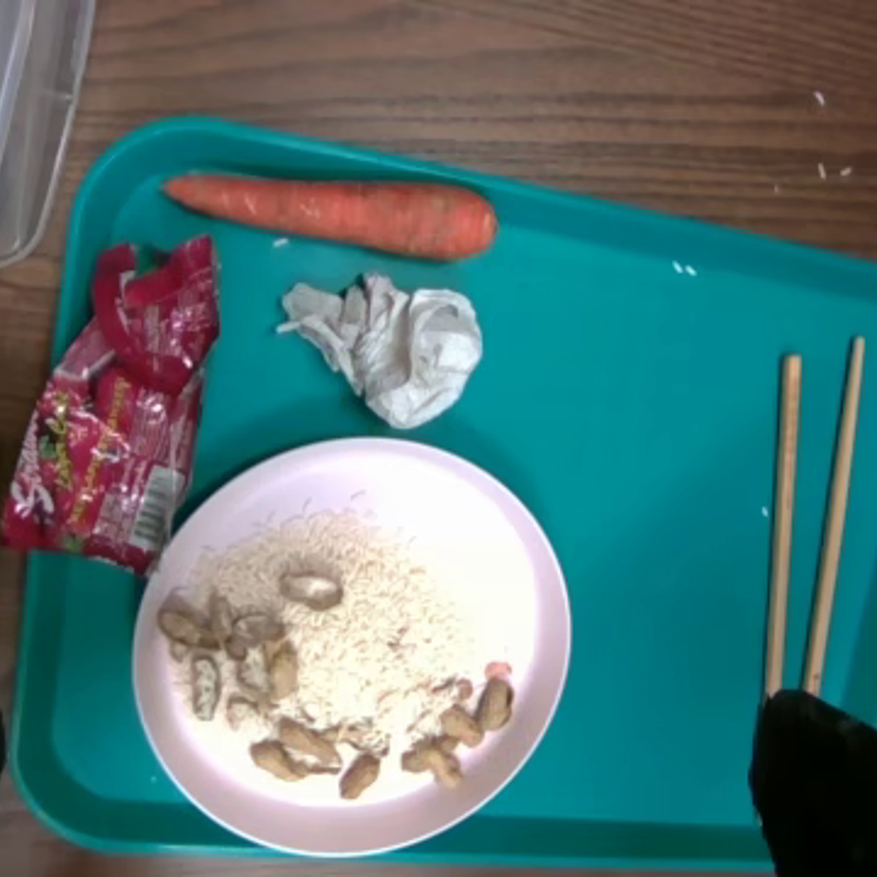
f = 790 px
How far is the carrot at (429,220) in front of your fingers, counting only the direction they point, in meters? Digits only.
0.241
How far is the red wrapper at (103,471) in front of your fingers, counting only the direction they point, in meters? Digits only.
0.194
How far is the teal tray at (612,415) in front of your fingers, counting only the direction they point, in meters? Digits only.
0.259
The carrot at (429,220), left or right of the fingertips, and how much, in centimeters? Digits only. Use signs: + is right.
2.0
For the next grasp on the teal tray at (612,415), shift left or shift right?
right
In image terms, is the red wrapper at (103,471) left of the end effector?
yes
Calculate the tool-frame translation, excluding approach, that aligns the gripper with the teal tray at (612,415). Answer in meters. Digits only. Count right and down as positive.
[0.106, 0.077]
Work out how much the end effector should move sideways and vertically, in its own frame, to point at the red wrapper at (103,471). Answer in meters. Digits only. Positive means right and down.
[-0.105, 0.071]
